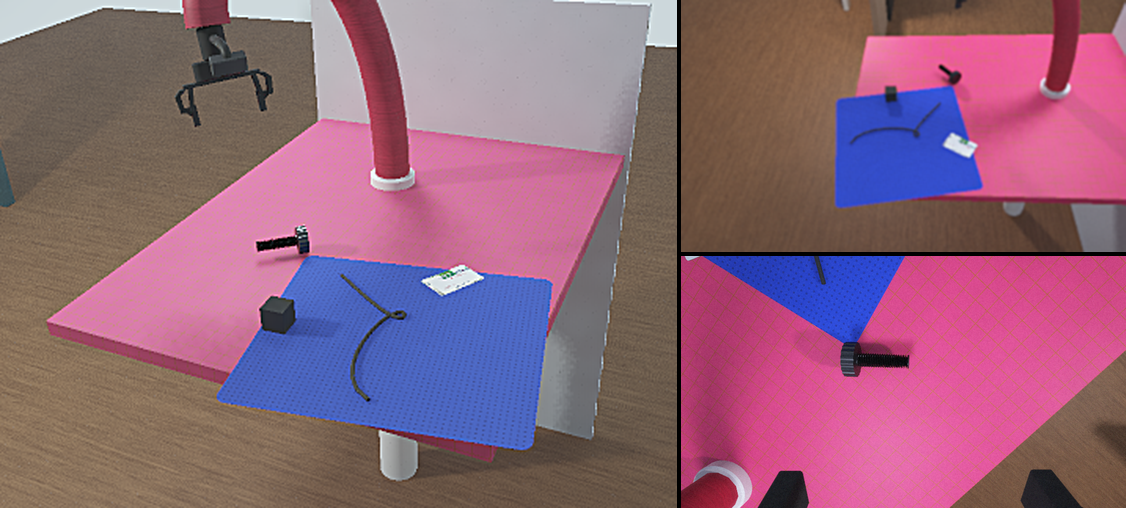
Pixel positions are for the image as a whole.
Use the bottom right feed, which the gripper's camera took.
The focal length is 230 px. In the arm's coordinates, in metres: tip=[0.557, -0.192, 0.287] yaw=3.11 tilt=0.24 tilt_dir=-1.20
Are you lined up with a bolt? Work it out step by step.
Bolt: pixel (858, 360)
Spot straight below the gripper: (918, 379)
Error right in the image ≈ -0.080 m
Error up in the image ≈ 0.030 m
Image right, in the arm's axes = (cos(yaw), sin(yaw)) = (cos(3.11), sin(3.11)) = (-1.000, 0.032)
Image up, in the arm's axes = (-sin(yaw), cos(yaw)) = (-0.032, -1.000)
Move = error right × image right + error up × image up = -0.080 × (-1.000, 0.032) + 0.030 × (-0.032, -1.000) = (0.079, -0.033) m
New position = tip + move = (0.557, -0.192) + (0.079, -0.033) = (0.636, -0.225) m
Length of the move = √(0.079² + (-0.033)²) = 0.086 m
Lined up (within 0.02 m)? 0.086 ≥ 0.02, so no
